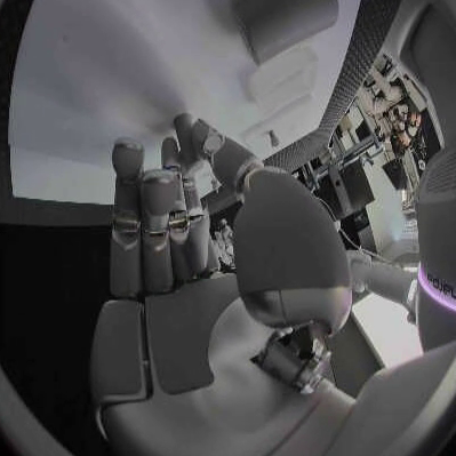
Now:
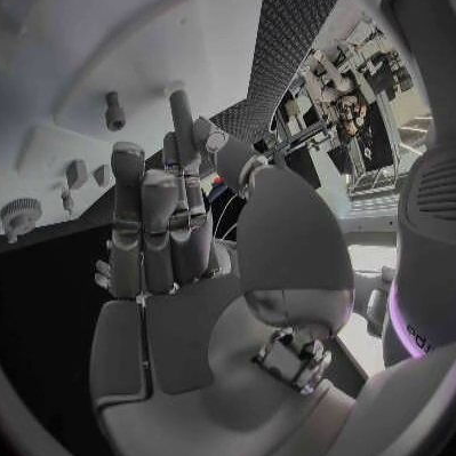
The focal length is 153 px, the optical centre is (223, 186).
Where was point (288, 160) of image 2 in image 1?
[342, 175]
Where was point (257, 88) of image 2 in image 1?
[324, 121]
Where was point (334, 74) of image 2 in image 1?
[383, 84]
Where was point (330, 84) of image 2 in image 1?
[380, 94]
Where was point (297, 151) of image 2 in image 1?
[351, 165]
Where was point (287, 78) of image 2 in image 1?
[342, 112]
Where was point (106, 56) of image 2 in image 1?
[276, 115]
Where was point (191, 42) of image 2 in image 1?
[303, 109]
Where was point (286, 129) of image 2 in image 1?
[340, 144]
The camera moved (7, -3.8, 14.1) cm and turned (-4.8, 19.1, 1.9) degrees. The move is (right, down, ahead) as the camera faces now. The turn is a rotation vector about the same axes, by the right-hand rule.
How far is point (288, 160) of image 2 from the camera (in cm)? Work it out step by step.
Same point in image 1: (342, 175)
Lens distortion: too large to triangulate
Estimated depth ≈ 116.0 cm
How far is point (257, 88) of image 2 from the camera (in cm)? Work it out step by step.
Same point in image 1: (324, 121)
Lens distortion: too large to triangulate
Estimated depth ≈ 21.1 cm
